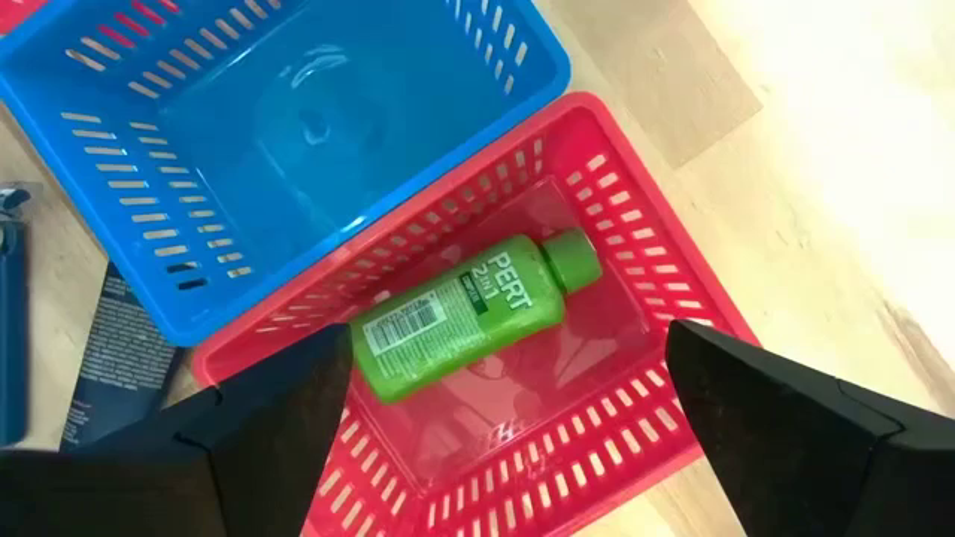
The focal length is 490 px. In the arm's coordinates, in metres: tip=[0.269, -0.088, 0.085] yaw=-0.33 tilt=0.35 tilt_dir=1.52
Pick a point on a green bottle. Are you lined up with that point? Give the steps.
Green bottle: at (470, 313)
Going straight down, the gripper lands at: (523, 312)
Offset right in the picture ~ -0.019 m
Offset up in the picture ~ -0.001 m
Picture right, in the arm's axes = (cos(yaw), sin(yaw)) = (cos(-0.33), sin(-0.33)) = (0.946, -0.324)
Picture up, in the arm's axes = (-sin(yaw), cos(yaw)) = (0.324, 0.946)
Move = offset right * picture right + offset up * picture up = -0.019 * (0.946, -0.324) + (-0.001) * (0.324, 0.946) = (-0.018, 0.005) m
Target = tip + move = (0.269, -0.088) + (-0.018, 0.005) = (0.251, -0.083) m
Length of the move = sqrt((-0.018)**2 + 0.005**2) = 0.019 m
Lined up (within 0.02 m)? 0.019 < 0.02, so yes
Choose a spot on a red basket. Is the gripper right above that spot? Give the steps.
Red basket: at (657, 291)
Going straight down, the gripper lands at: (523, 312)
Offset right in the picture ~ 0.049 m
Offset up in the picture ~ 0.007 m
Picture right, in the arm's axes = (cos(yaw), sin(yaw)) = (cos(-0.33), sin(-0.33)) = (0.946, -0.324)
Picture up, in the arm's axes = (-sin(yaw), cos(yaw)) = (0.324, 0.946)
Move = offset right * picture right + offset up * picture up = 0.049 * (0.946, -0.324) + 0.007 * (0.324, 0.946) = (0.049, -0.009) m
Target = tip + move = (0.269, -0.088) + (0.049, -0.009) = (0.318, -0.097) m
Length of the move = sqrt(0.049**2 + (-0.009)**2) = 0.050 m
Lined up (within 0.02 m)? 0.050 >= 0.02, so no
